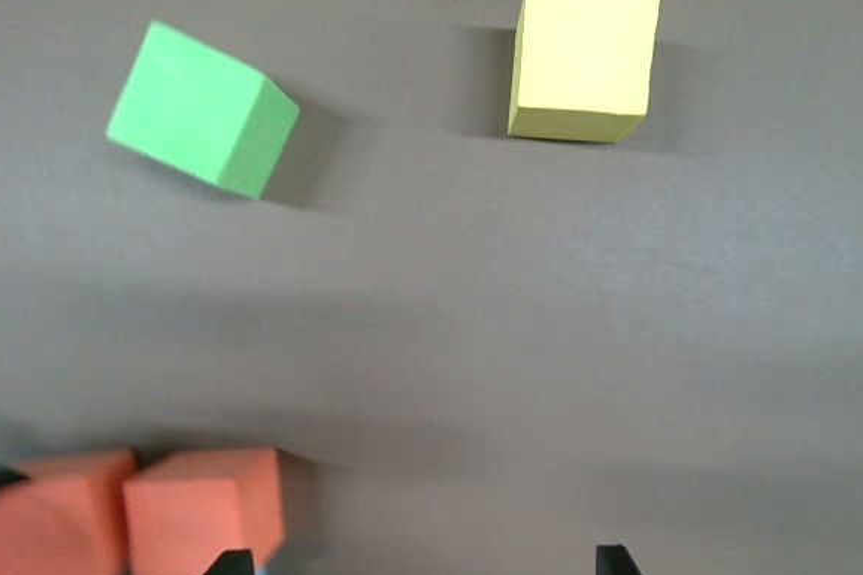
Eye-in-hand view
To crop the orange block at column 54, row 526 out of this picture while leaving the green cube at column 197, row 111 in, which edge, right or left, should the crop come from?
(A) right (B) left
(B)
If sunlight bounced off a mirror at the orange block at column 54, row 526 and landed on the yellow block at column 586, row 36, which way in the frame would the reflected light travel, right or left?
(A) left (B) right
(B)
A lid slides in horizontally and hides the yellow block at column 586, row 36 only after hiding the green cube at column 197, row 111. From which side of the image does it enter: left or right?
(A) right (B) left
(B)
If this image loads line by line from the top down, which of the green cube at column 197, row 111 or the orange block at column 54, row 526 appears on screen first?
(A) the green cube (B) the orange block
(A)
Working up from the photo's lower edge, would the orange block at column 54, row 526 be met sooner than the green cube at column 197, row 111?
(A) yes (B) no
(A)
